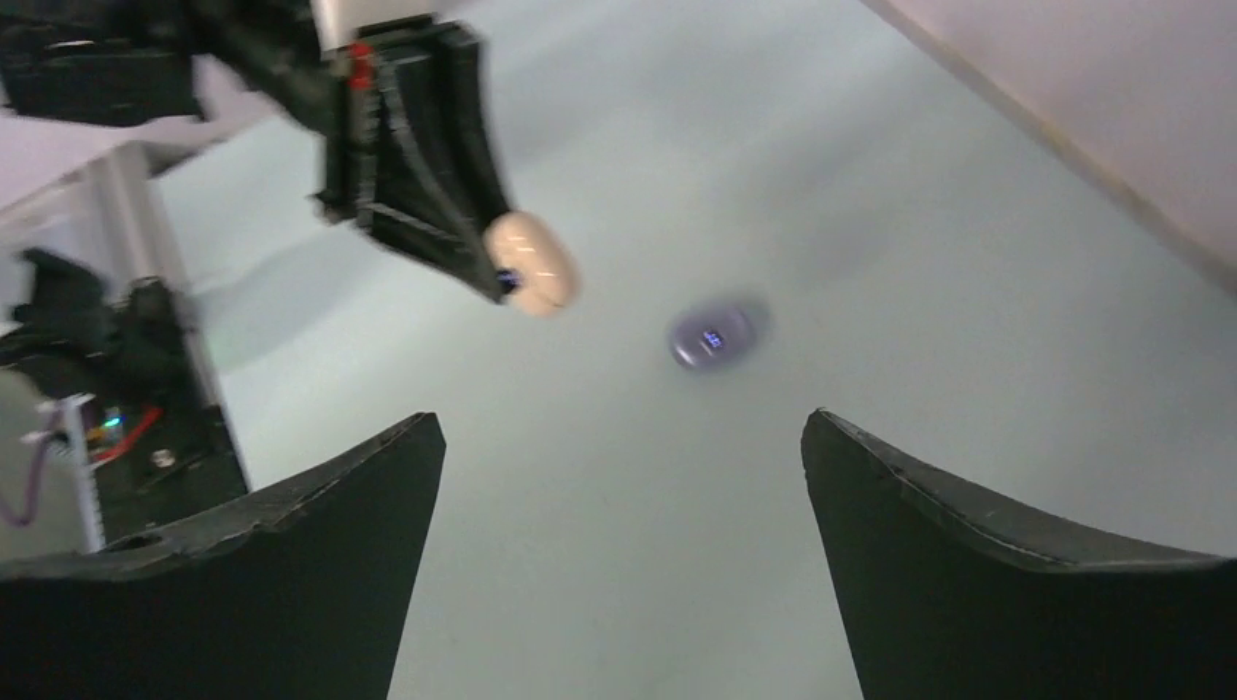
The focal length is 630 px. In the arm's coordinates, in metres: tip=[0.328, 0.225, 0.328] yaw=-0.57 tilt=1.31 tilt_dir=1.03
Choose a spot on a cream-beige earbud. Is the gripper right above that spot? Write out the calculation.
Cream-beige earbud: at (525, 251)
Spot straight below the gripper: (679, 560)
Error right in the image ≈ -0.060 m
Error up in the image ≈ 0.124 m
Image right, in the arm's axes = (cos(yaw), sin(yaw)) = (cos(-0.57), sin(-0.57)) = (0.842, -0.540)
Image up, in the arm's axes = (-sin(yaw), cos(yaw)) = (0.540, 0.842)
Move = error right × image right + error up × image up = -0.060 × (0.842, -0.540) + 0.124 × (0.540, 0.842) = (0.016, 0.137) m
Target = tip + move = (0.328, 0.225) + (0.016, 0.137) = (0.344, 0.362) m
Length of the move = √(0.016² + 0.137²) = 0.138 m
Lined up (within 0.02 m)? 0.138 ≥ 0.02, so no
